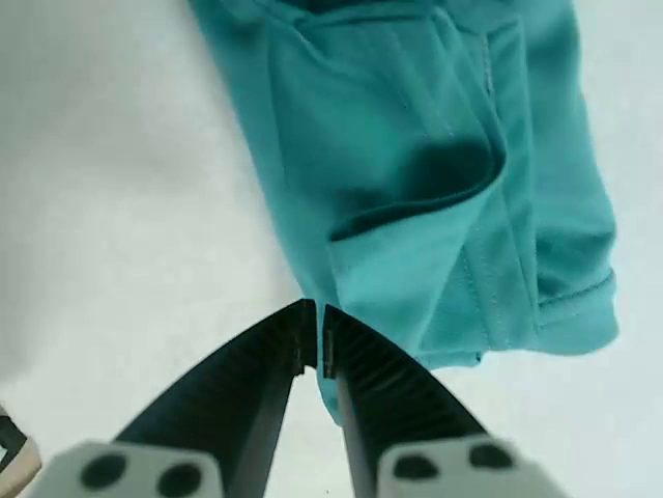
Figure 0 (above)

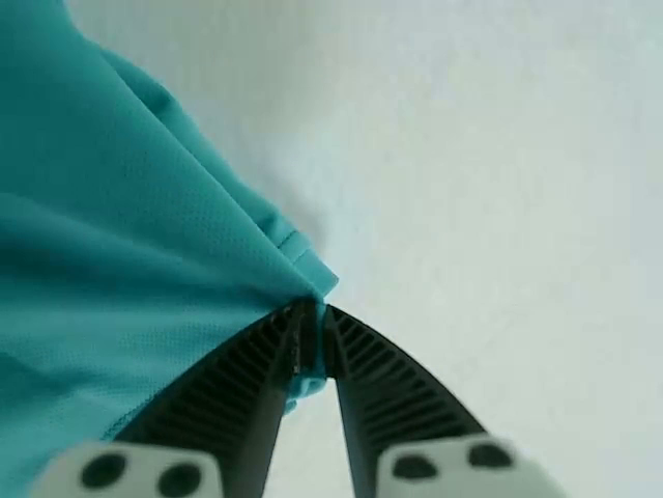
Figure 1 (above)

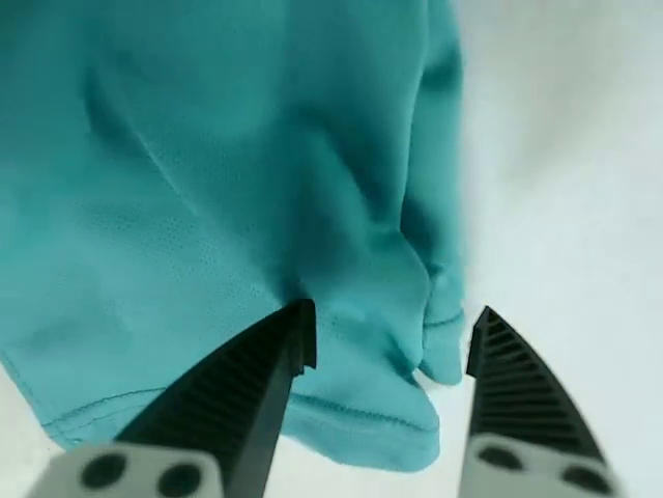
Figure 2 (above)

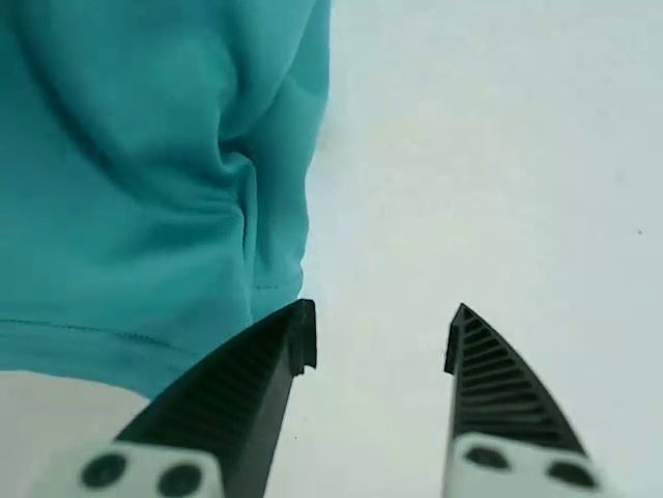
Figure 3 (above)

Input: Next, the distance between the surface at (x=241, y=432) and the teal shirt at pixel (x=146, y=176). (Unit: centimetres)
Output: 9.5
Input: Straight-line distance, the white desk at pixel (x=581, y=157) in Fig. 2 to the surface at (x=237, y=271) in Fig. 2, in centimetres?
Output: 11.5
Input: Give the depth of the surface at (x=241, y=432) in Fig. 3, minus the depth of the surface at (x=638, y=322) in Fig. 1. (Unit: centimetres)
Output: -15.8
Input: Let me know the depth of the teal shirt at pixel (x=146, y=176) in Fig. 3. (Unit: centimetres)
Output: 14.8
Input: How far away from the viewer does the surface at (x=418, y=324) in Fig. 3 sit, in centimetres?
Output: 20.7
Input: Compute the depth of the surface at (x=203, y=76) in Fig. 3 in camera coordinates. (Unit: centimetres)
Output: 13.5
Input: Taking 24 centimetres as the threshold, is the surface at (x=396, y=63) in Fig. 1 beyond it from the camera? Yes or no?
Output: No.
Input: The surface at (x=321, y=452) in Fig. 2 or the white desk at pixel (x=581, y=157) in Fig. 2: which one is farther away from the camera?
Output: surface at (x=321, y=452) in Fig. 2
